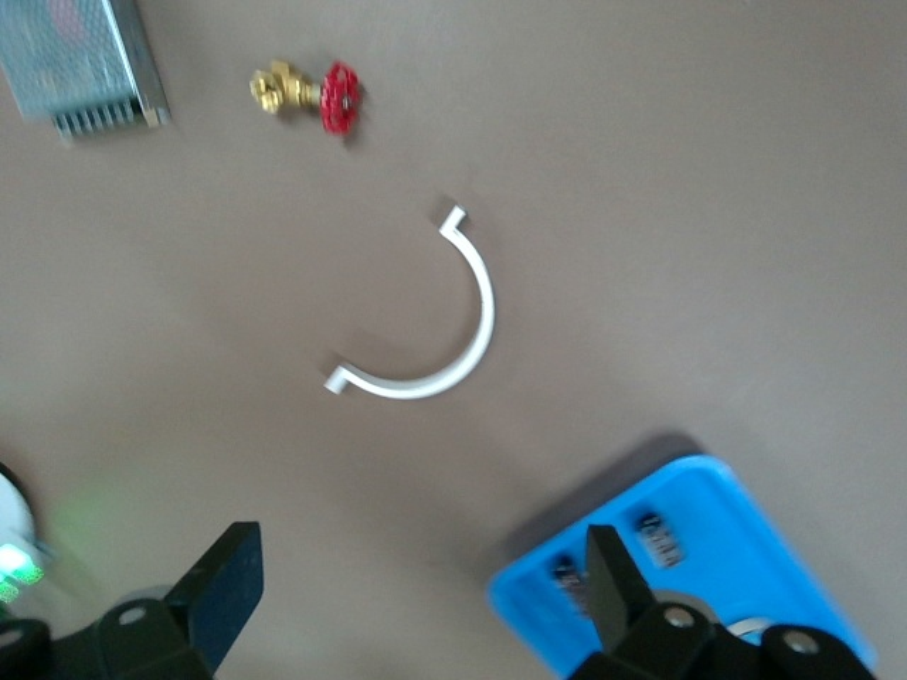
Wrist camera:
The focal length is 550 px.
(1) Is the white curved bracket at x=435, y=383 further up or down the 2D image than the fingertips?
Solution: Up
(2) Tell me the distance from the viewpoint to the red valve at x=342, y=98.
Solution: 416 millimetres
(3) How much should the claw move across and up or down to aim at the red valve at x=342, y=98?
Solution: Left: 78 millimetres; up: 228 millimetres
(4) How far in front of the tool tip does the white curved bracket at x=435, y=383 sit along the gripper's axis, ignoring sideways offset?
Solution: 325 millimetres
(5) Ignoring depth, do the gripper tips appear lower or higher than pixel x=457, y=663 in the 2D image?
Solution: Higher
